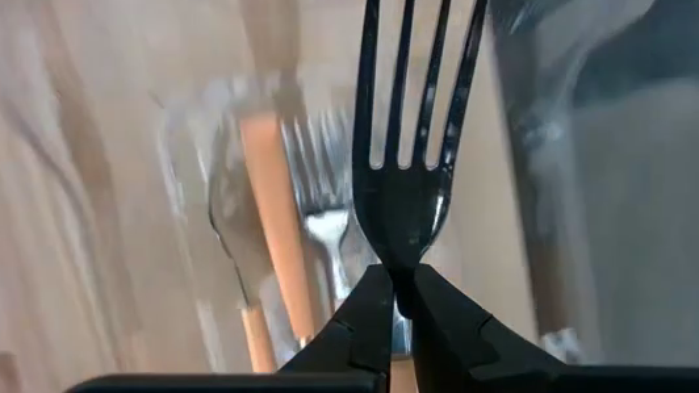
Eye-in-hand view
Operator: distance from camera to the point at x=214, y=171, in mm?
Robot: 220 mm
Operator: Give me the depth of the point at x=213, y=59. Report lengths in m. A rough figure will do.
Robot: 0.22 m
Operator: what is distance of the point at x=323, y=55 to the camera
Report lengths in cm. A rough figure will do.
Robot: 23 cm
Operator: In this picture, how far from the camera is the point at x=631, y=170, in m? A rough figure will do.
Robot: 0.30 m
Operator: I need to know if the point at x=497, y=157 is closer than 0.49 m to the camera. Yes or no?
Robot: yes
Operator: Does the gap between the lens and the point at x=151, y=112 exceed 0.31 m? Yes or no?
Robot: no
